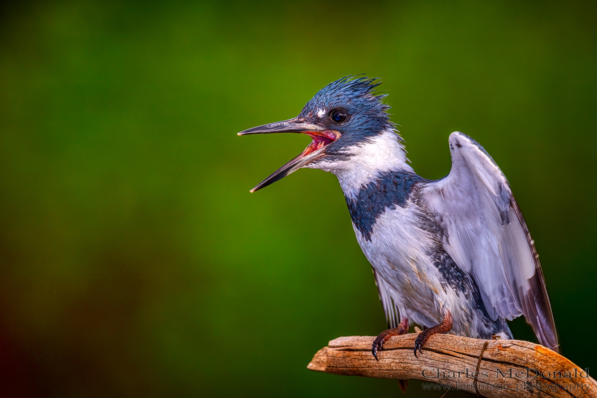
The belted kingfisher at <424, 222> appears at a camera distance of 42.5 centimetres.
